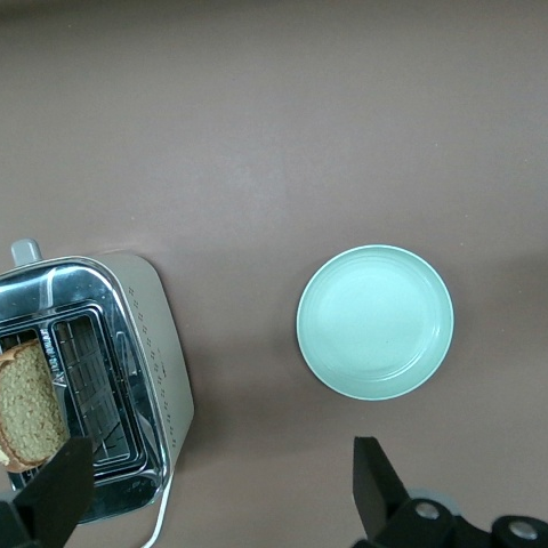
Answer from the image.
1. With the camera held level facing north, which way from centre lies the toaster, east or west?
west
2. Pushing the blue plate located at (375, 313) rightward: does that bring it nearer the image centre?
no
